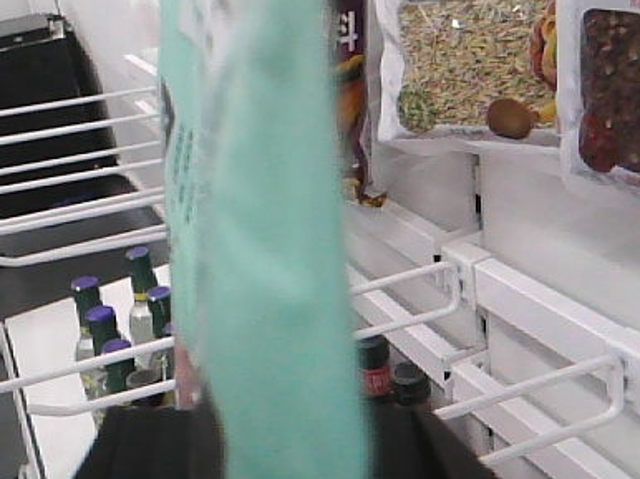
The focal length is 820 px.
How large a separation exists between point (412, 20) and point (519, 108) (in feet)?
0.230

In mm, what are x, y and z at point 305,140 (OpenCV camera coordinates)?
(-1, -10, 78)

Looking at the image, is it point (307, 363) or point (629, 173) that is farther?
point (629, 173)

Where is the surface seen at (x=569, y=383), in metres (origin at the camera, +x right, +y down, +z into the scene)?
(0.156, 0.091, 0.529)

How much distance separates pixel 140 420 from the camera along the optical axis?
0.102 m

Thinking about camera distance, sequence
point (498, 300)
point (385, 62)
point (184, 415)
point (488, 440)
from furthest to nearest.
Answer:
point (488, 440), point (498, 300), point (385, 62), point (184, 415)

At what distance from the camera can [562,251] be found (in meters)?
0.499

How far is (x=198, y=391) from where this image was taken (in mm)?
88

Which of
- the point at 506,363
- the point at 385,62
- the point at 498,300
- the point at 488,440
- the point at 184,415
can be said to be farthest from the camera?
the point at 488,440

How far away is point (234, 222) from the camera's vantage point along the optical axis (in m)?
0.080

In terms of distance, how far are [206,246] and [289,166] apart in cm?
1.3

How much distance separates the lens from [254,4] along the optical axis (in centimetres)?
7.9

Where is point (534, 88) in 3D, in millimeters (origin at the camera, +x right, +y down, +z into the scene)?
(98, -70, 388)

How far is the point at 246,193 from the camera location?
0.080m

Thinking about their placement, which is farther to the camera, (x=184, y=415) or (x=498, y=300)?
(x=498, y=300)

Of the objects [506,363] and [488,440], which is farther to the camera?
[488,440]

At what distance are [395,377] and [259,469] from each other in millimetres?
599

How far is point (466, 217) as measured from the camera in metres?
0.588

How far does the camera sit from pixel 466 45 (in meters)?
0.404

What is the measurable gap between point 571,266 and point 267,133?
0.444 m

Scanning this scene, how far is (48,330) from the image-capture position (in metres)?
1.314

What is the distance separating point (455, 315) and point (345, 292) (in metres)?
0.575
